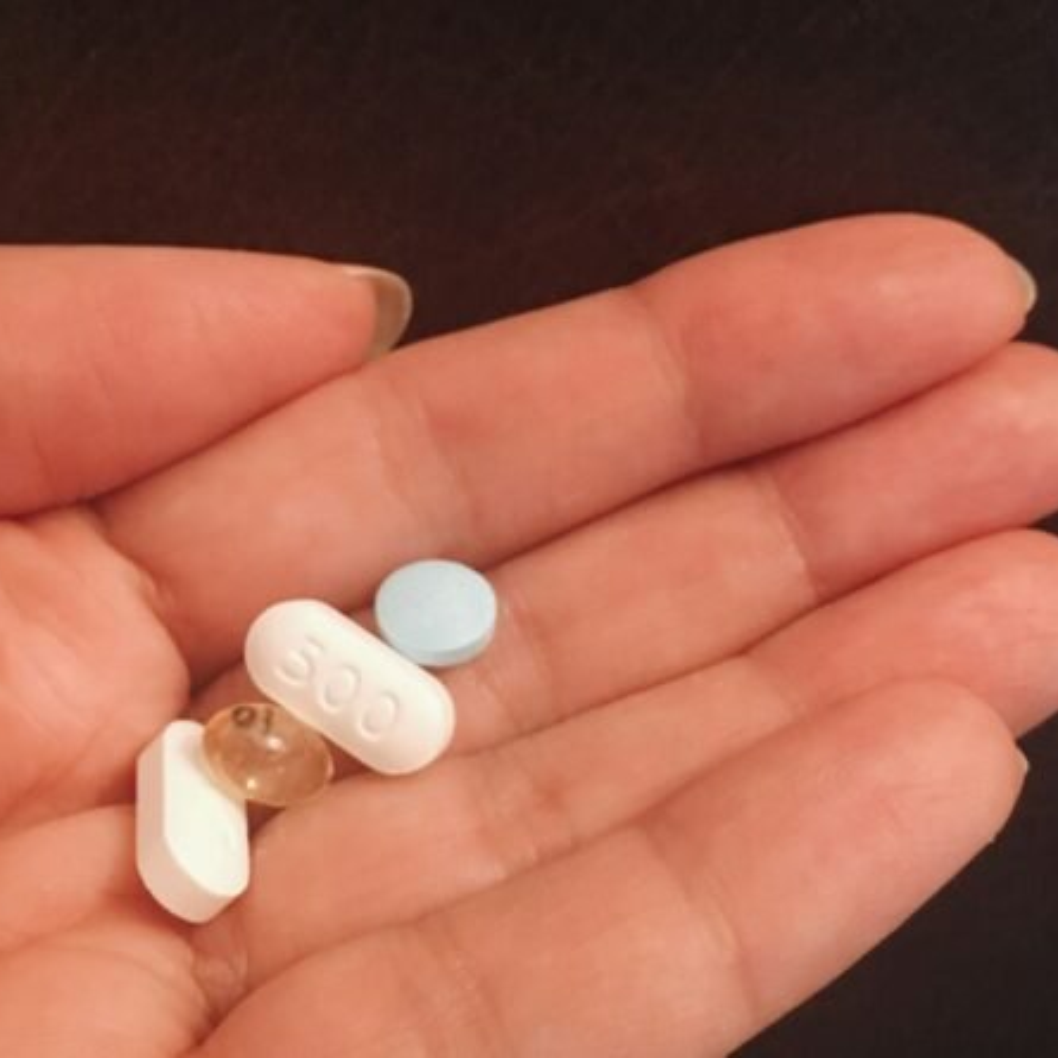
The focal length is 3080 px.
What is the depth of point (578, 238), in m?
0.27
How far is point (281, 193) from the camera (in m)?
0.28
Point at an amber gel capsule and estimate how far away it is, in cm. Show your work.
Position in the image: (267, 754)
Edges: (203, 728), (331, 778)
Span in pixels = √((331 − 203)² + (778 − 728)²) = 137 px
True span ≈ 1.1 cm
Distance from the camera = focal length × true span / span in pixels = 3080 × 1.1 / 137 = 24.7 cm
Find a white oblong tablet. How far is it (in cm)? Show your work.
Position in the image: (350, 685)
Edges: (255, 621), (443, 750)
Span in pixels = √((443 − 255)² + (750 − 621)²) = 228 px
True span ≈ 1.8 cm
Distance from the camera = focal length × true span / span in pixels = 3080 × 1.8 / 228 = 24.3 cm
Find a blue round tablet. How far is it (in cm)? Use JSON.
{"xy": [436, 612], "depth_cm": 24.6}
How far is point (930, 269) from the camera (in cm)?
24.5
